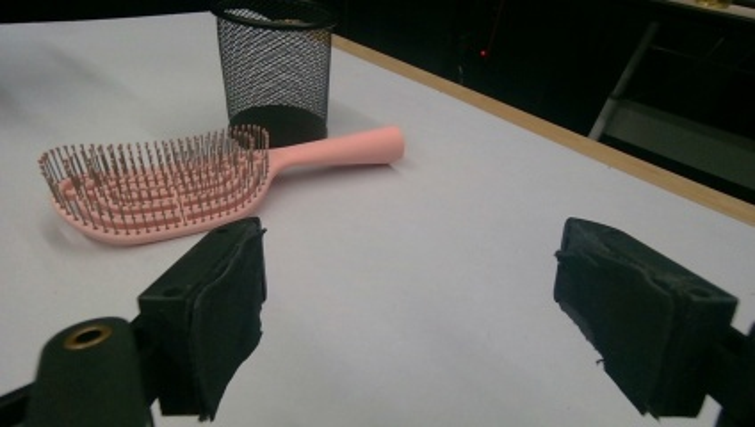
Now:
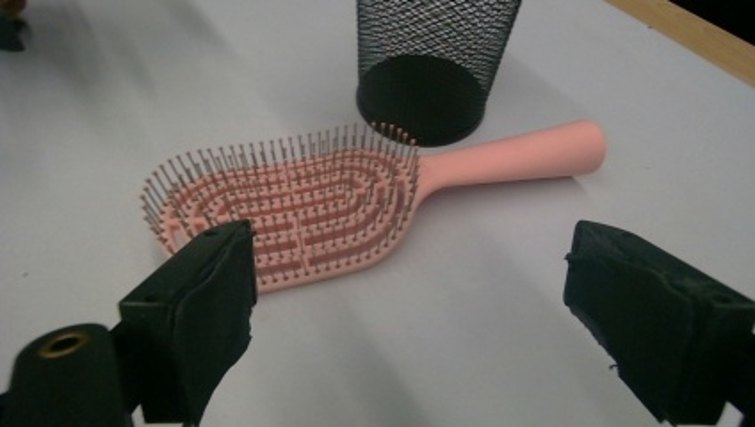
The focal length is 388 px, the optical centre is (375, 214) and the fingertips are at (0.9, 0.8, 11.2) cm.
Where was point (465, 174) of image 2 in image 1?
[307, 157]
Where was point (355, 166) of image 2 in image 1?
[224, 159]
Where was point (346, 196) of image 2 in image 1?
[217, 175]
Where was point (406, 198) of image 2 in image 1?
[264, 172]
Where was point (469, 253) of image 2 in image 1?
[315, 208]
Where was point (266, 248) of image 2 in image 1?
[152, 209]
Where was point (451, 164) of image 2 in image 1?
[296, 151]
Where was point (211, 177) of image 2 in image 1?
[102, 163]
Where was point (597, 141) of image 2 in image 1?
[398, 136]
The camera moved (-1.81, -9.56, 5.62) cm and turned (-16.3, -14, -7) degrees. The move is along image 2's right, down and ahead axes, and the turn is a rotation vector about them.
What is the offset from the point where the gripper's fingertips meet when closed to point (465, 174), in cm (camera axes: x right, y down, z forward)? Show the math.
Same point in image 1: (307, 157)
Lens distortion: small
Corrected for the turn = (307, 157) rotated by (16.3, 14, 7) degrees = (416, 34)
Shift in y = 34 - 174 = -140 px
Pixels from centre = 34 - 214 = -180 px
Depth = (focal length * move down - pixels from centre * move ahead) / shift = (388 * (-9.56) - (-180) * 5.62) / (-140) = (-3709.28 - (-1011.6)) / (-140) = -2697.68 / (-140) = 19.3 cm
Right of the camera = (x - centre x) * depth / focal length = (465 - 375) * 19.3 / 388 = 4.5 cm
Down from the camera = (y - centre y) * depth / focal length = (174 - 214) * 19.3 / 388 = -2.0 cm
From the fingertips = (right, down, depth) - fingertips = (4.5, -2.0, 19.3) - (0.9, 0.8, 11.2) = (3.6, -2.8, 8.1) cm
If I closed now, would that point be between the fingertips? no
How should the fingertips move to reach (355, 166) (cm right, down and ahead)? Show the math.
Same point in image 1: (224, 159)
Lens distortion: small
Corrected for the turn = (224, 159) rotated by (16.3, 14, 7) degrees = (332, 32)
Shift in y = 32 - 166 = -134 px
Pixels from centre = 32 - 214 = -182 px
Depth = (focal length * move down - pixels from centre * move ahead) / shift = (388 * (-9.56) - (-182) * 5.62) / (-134) = (-3709.28 - (-1022.84)) / (-134) = -2686.44 / (-134) = 20.0 cm
Right of the camera = (x - centre x) * depth / focal length = (355 - 375) * 20.0 / 388 = -1.0 cm
Down from the camera = (y - centre y) * depth / focal length = (166 - 214) * 20.0 / 388 = -2.5 cm
From the fingertips = (right, down, depth) - fingertips = (-1.0, -2.5, 20.0) - (0.9, 0.8, 11.2) = (-1.9, -3.3, 8.8) cm
If I closed now, would that point be between the fingertips? no
